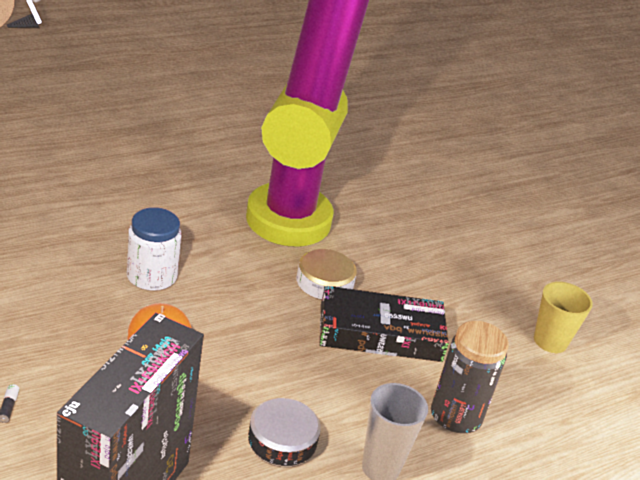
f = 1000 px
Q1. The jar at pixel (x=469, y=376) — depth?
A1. Maybe 121 cm.

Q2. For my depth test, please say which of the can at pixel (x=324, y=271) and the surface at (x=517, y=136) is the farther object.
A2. the surface at (x=517, y=136)

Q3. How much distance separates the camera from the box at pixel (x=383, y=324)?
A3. The camera is 137 cm from the box at pixel (x=383, y=324).

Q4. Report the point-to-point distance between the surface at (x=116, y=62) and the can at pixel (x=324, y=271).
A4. Straight line: 73 cm.

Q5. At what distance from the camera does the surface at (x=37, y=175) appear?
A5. Maybe 158 cm.

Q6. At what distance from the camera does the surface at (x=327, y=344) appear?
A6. Estimated at 136 cm.

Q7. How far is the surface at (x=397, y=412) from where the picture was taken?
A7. Looks like 119 cm.

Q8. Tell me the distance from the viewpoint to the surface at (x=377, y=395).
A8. Somewhere near 116 cm.

